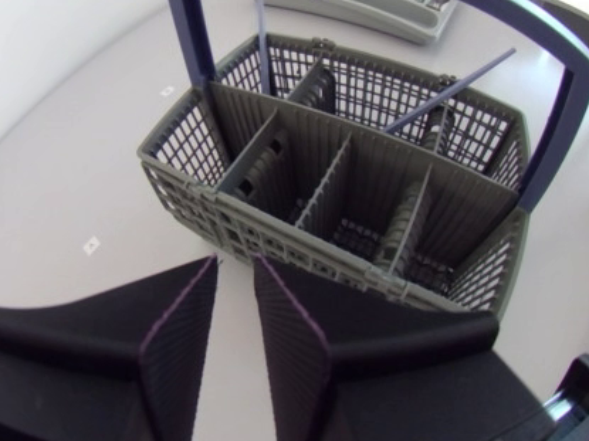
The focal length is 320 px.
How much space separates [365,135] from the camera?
175 mm

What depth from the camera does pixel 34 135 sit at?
37.9 centimetres

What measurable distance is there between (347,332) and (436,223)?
0.590 ft

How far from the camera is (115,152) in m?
0.34

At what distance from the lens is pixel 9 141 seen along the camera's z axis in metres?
0.38

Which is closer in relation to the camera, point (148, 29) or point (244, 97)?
point (244, 97)

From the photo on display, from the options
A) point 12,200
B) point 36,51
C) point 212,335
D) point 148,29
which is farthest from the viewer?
point 148,29

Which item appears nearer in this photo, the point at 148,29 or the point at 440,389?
the point at 440,389

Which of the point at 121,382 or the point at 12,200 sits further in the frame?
the point at 12,200

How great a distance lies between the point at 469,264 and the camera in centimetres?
20.1

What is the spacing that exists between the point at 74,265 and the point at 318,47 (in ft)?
1.01

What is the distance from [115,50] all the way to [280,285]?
612 mm

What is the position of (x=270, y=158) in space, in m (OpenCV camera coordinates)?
(-0.015, -0.039, 0.201)

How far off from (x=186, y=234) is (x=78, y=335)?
0.840 ft

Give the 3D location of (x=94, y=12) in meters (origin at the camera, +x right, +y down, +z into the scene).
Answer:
(-0.366, -0.397, 0.428)

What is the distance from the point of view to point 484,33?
41.8cm

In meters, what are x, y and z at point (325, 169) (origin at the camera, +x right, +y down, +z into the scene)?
(0.021, -0.034, 0.212)

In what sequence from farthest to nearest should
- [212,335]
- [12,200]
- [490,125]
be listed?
[12,200], [212,335], [490,125]

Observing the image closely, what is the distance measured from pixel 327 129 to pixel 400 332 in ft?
0.52

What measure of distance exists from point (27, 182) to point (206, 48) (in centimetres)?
35.2

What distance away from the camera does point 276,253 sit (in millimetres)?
187

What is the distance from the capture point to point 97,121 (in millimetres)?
374

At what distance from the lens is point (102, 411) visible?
2.9cm
